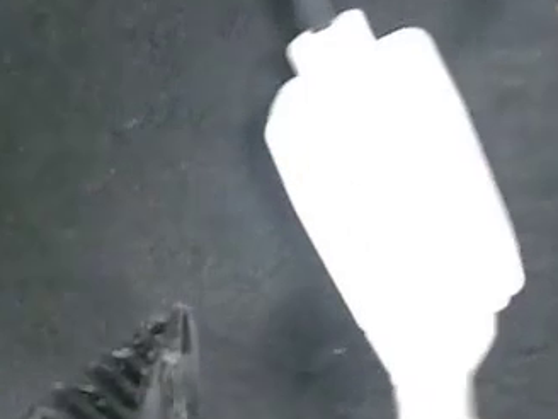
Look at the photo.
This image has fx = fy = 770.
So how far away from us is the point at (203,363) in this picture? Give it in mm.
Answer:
175 millimeters
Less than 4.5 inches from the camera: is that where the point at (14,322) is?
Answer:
No
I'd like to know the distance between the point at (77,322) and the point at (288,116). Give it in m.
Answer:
0.070 meters
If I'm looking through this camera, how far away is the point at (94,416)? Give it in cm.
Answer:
10.0 centimeters
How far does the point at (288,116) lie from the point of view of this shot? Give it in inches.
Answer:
5.5 inches
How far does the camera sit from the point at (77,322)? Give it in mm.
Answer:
171 millimeters
